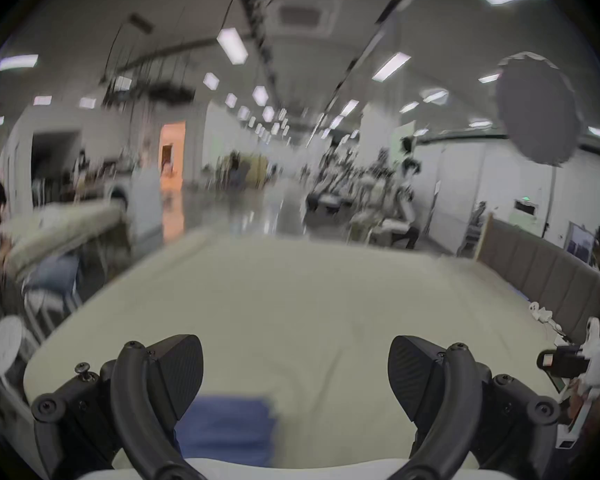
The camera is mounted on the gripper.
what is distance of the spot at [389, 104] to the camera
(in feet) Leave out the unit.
16.1

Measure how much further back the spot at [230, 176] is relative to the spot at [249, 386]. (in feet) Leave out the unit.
20.8

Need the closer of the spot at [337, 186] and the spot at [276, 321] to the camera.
spot at [276, 321]

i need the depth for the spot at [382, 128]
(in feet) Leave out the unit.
17.1

